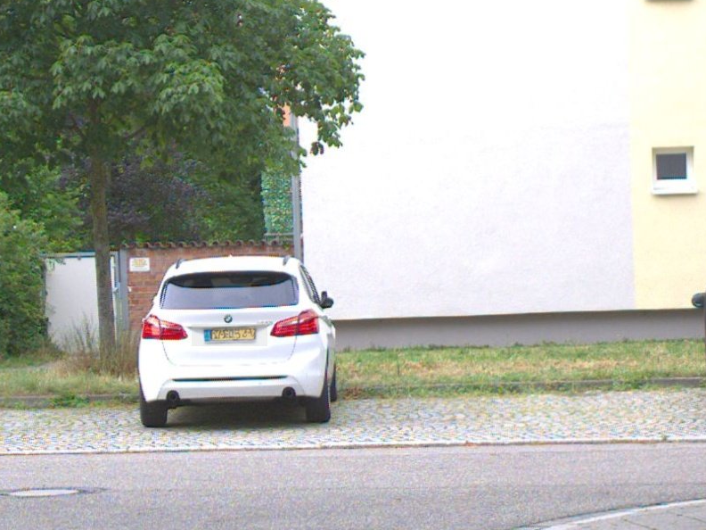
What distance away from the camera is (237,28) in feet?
109

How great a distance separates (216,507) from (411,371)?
17788 millimetres

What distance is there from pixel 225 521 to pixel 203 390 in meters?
9.97

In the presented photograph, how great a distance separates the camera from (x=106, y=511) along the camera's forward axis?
19025 millimetres

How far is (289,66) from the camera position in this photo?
3489cm

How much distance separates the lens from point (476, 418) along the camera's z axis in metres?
29.7

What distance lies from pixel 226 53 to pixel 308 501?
45.9 feet

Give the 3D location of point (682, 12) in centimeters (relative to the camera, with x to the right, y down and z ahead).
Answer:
(468, -357, 4375)

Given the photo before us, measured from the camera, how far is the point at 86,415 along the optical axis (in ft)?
104

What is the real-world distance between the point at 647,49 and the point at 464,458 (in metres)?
20.1

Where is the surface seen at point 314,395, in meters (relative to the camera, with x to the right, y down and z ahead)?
(-0.36, 1.19, 28.10)

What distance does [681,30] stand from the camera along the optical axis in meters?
43.8

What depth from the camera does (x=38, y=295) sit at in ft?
141

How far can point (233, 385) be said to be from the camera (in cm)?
2814

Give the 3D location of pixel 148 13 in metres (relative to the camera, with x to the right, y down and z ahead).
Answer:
(-2.18, -2.66, 32.55)

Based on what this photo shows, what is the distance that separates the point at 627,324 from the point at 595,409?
13.8 m

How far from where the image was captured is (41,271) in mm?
43318

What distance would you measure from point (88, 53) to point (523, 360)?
8.27m
